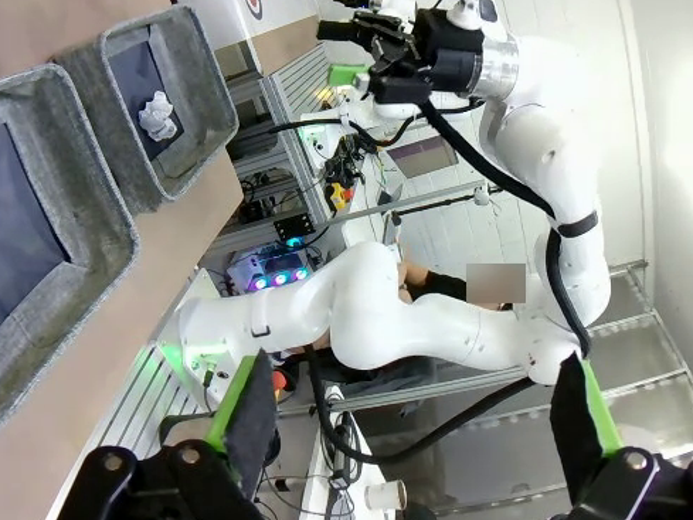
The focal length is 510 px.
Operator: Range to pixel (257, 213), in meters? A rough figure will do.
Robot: 2.33 m
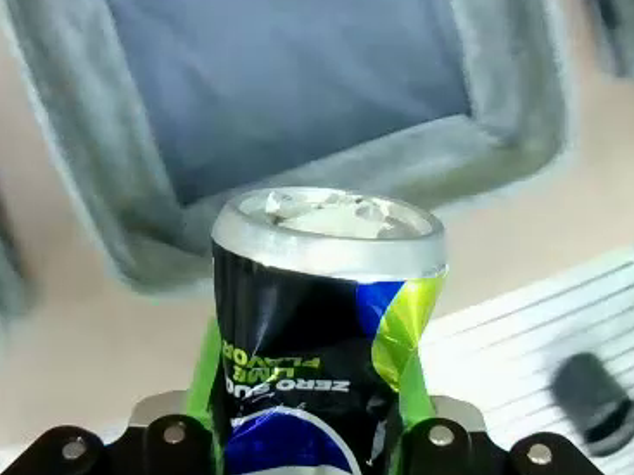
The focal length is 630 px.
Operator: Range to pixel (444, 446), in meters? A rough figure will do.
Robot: 0.11 m
